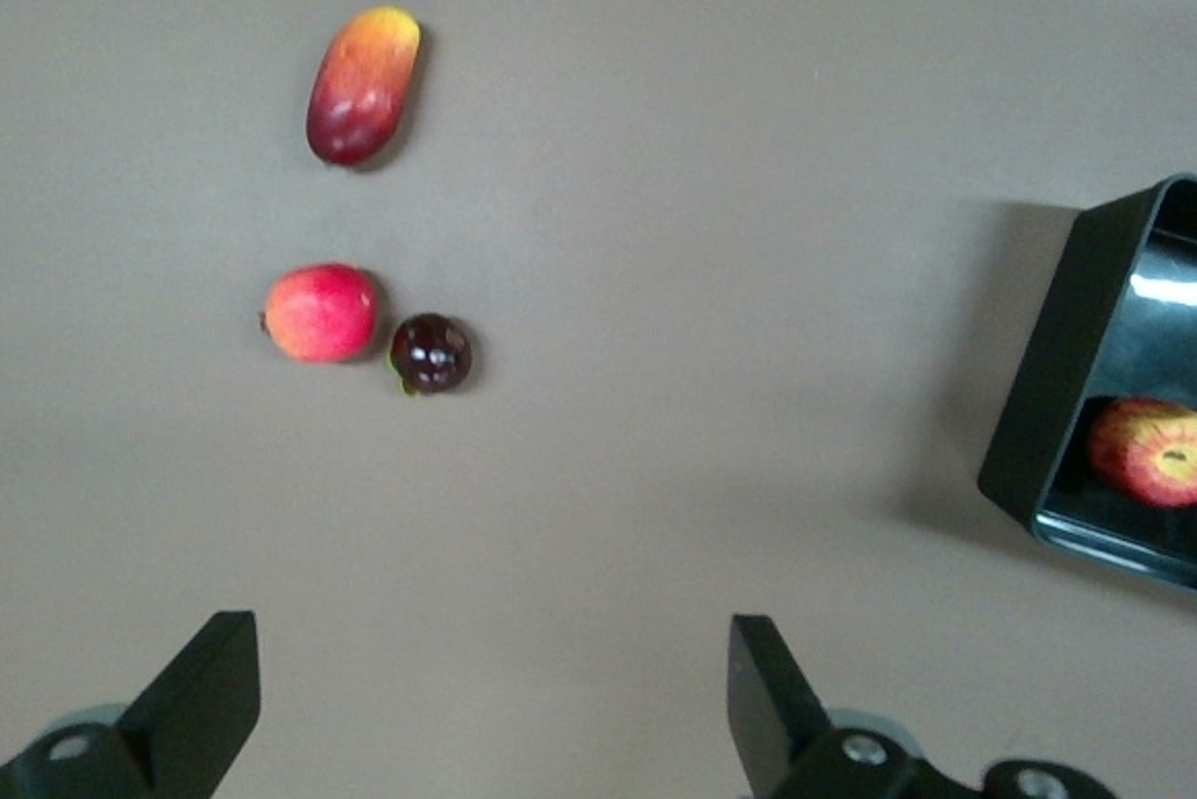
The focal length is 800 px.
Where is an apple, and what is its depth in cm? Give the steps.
Location: (1154, 455)
Endpoints: (1141, 399), (1141, 500)
Apparent span = 500 - 399 = 101 px
Real span ≈ 6.8 cm
Distance = focal length * real span / apparent span = 800 * 6.8 / 101 = 53.9 cm
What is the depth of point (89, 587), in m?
0.673
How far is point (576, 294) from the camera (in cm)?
61.6
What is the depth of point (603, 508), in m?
0.626
